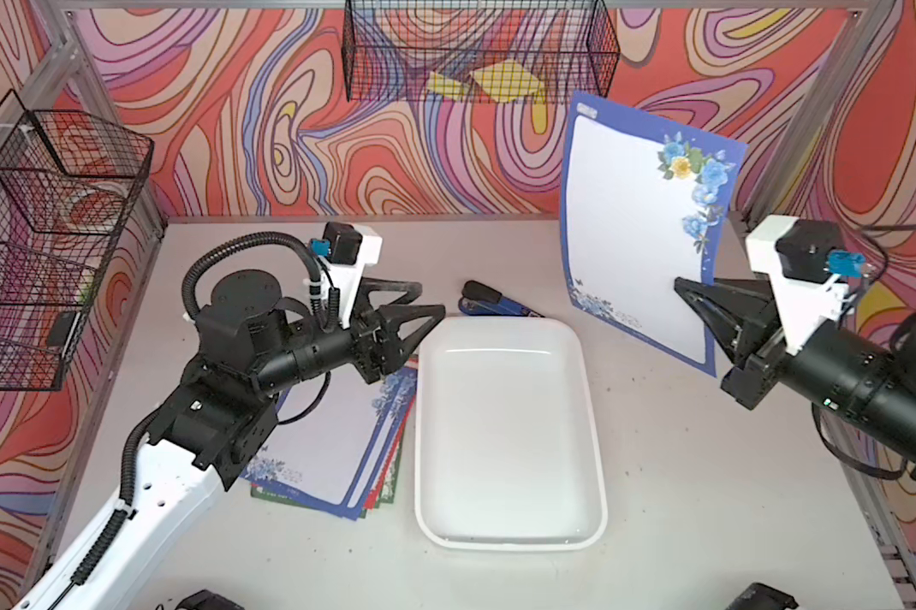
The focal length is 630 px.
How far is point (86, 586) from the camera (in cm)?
42.2
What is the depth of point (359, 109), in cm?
108.6
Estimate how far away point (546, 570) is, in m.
0.824
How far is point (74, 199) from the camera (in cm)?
87.6
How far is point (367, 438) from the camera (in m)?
0.933
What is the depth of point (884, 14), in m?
0.921
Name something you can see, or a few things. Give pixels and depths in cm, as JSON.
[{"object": "yellow sticky note large", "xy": [506, 81], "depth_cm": 92.5}, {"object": "yellow sticky note small", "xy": [454, 91], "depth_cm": 85.1}]
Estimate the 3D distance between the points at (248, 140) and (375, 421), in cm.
55.6
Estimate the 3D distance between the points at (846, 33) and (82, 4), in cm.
115.5
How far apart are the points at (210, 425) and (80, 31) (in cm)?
75.8
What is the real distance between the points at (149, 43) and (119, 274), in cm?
41.6
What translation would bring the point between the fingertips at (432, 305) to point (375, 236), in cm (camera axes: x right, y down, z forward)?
-5.3, -6.7, -7.9
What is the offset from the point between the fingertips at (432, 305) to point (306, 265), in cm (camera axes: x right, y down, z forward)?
-11.0, -3.9, -10.7
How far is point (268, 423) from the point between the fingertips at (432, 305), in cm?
20.3
